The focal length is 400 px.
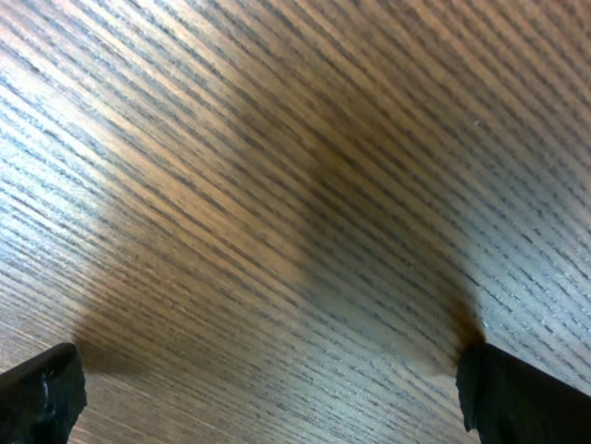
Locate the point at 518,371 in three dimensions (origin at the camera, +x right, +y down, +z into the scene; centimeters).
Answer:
(4.5, 3.0, 8.1)

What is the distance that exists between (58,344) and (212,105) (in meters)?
0.067

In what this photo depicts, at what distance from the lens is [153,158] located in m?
0.078

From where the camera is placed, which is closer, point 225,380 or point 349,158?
point 349,158

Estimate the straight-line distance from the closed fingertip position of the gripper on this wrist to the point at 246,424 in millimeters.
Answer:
28

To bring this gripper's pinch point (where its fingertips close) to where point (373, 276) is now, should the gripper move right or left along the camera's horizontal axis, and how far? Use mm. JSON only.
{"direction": "right", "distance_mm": 22}

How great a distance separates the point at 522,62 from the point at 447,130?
0.055 feet

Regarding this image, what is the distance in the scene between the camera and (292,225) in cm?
8.4

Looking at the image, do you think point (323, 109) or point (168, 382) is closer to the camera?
point (323, 109)

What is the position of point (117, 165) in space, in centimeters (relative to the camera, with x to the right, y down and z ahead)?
(-3.5, -1.1, 7.8)

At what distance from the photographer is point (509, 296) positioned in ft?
0.303

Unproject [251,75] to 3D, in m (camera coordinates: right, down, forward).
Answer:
(-0.008, -0.026, 0.072)

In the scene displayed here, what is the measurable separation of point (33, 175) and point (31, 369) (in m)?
0.038

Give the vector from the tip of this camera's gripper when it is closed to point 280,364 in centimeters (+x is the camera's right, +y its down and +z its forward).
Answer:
(0.1, 0.2, 0.5)

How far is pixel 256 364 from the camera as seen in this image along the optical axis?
10.0cm

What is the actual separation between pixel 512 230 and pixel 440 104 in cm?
3.2

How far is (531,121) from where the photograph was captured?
77mm

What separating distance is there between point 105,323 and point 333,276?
2.20 inches

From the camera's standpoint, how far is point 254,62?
2.79 inches

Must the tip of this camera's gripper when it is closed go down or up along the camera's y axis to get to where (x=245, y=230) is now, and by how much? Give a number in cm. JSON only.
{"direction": "up", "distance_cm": 3.2}

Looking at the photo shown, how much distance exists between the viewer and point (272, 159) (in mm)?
78

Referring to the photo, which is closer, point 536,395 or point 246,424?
point 536,395

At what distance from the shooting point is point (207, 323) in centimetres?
9.5

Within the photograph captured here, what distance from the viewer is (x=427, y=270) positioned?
8.9 cm

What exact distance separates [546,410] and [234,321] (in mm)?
64
